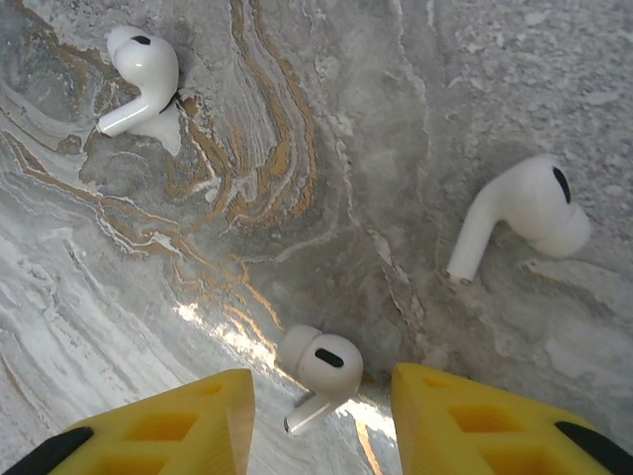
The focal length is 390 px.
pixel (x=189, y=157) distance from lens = 4.4 inches
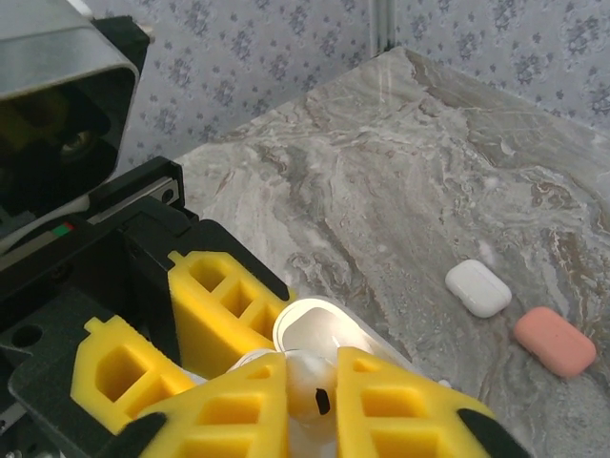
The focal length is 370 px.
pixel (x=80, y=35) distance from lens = 2.8 inches
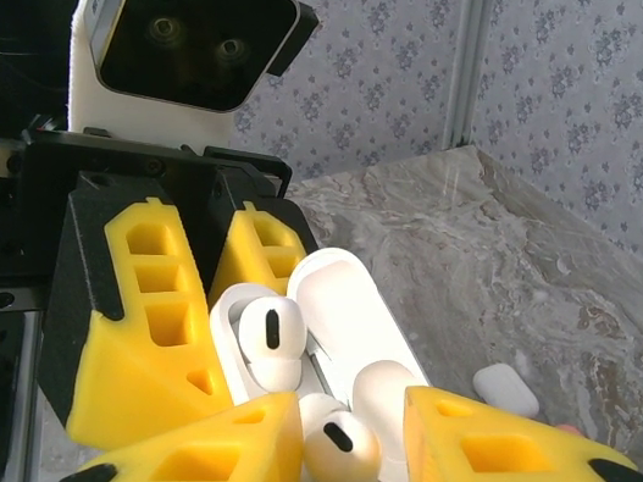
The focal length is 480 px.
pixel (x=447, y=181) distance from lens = 30.3 inches
